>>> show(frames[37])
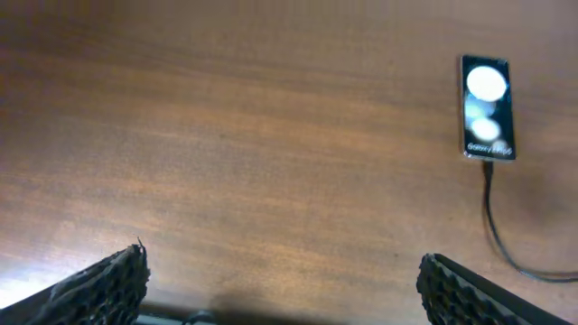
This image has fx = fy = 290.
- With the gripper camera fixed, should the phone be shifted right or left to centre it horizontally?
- left
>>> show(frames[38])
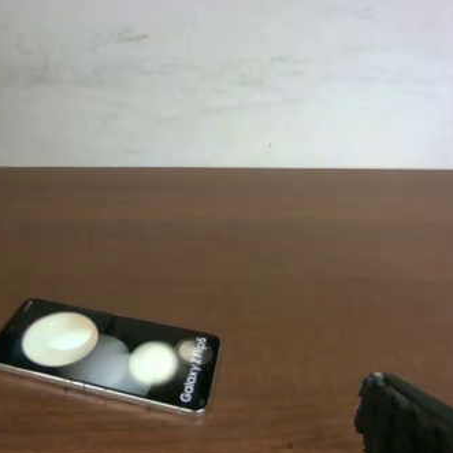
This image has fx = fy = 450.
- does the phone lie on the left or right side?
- left
